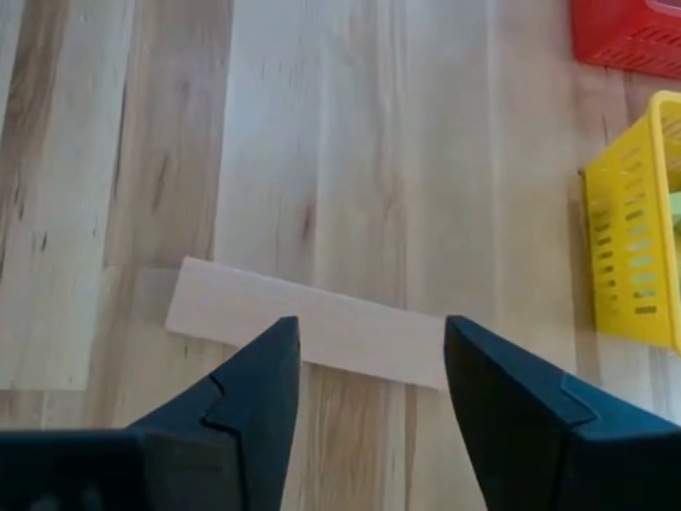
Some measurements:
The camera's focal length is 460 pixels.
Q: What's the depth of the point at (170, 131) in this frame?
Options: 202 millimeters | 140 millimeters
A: 202 millimeters
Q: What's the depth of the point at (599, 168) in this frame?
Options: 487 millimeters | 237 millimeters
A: 237 millimeters
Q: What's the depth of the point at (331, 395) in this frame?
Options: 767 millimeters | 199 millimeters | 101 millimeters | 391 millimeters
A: 199 millimeters
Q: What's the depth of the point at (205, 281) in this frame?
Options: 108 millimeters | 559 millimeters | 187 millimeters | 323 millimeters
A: 187 millimeters
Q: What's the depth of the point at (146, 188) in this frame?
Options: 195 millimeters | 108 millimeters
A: 195 millimeters
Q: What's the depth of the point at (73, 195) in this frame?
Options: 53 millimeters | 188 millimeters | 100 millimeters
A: 188 millimeters
